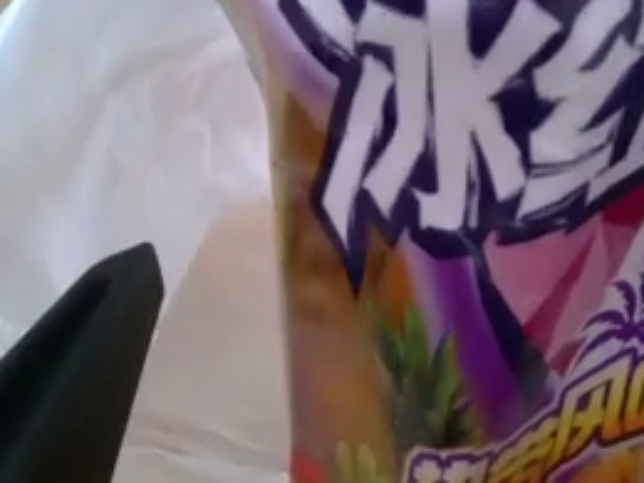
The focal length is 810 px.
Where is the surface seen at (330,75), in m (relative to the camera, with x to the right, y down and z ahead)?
(0.001, -0.013, 0.068)

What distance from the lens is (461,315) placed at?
7.8 cm

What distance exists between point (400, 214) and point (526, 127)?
14mm

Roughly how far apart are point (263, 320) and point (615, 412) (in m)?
0.15

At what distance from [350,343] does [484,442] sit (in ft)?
0.06

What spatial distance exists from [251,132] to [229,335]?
55mm

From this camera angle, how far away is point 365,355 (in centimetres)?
8.7

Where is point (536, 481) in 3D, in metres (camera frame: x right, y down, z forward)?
(0.025, 0.028, 0.091)

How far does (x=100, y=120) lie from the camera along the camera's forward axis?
0.17 metres

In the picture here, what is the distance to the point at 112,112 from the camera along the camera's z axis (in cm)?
16.9

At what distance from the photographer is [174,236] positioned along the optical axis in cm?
21.1

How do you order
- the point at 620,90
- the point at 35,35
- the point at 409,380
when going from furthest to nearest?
1. the point at 35,35
2. the point at 409,380
3. the point at 620,90

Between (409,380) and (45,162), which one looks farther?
(45,162)

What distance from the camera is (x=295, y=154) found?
7.8cm

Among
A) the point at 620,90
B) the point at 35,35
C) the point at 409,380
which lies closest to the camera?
the point at 620,90

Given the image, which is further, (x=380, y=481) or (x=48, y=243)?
(x=48, y=243)

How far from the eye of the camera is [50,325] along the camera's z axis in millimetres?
101

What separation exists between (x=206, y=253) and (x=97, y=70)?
0.08 meters

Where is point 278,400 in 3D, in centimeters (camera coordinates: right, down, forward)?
(-1.0, 4.1, 20.9)

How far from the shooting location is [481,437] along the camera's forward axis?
86 mm

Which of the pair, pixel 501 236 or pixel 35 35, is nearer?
pixel 501 236

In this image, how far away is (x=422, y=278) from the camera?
0.253 feet

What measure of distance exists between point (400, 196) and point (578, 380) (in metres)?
0.03
